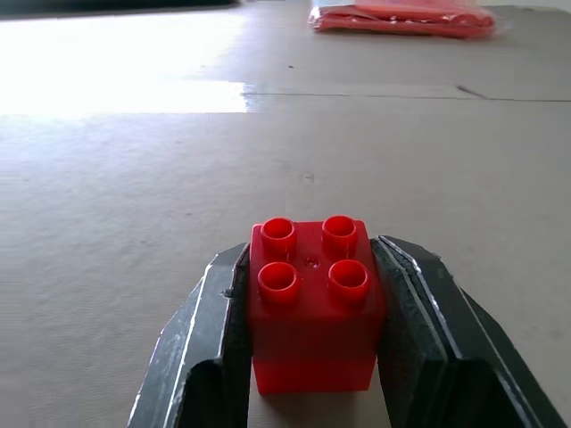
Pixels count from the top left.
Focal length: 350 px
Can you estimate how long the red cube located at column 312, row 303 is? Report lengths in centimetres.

I'd put the red cube located at column 312, row 303 at 4.5 cm.

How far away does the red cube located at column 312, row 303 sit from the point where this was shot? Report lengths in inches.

I'd estimate 2.9 in.

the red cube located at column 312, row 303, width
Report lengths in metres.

roughly 0.028 m

